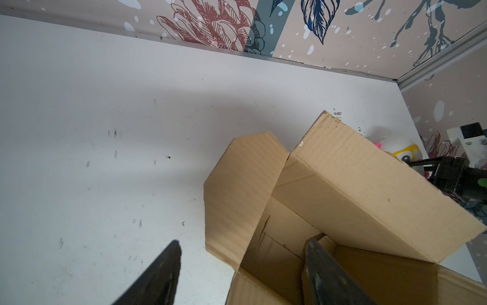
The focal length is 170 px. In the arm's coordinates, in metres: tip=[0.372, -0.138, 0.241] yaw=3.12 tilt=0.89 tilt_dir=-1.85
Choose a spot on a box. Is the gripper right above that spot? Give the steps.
Box: pixel (338, 189)
Going straight down, the gripper lands at: (220, 239)
Offset right in the image ≈ 0.145 m
Offset up in the image ≈ 0.045 m
Image right, in the arm's axes = (cos(yaw), sin(yaw)) = (cos(3.12), sin(3.12)) = (-1.000, 0.022)
Image up, in the arm's axes = (-sin(yaw), cos(yaw)) = (-0.022, -1.000)
Move = offset right × image right + offset up × image up = 0.145 × (-1.000, 0.022) + 0.045 × (-0.022, -1.000) = (-0.146, -0.042) m
Target = tip + move = (0.372, -0.138) + (-0.146, -0.042) = (0.226, -0.180) m
Distance to move = √((-0.146)² + (-0.042)²) = 0.152 m
Lined up (within 0.02 m)? 0.152 ≥ 0.02, so no
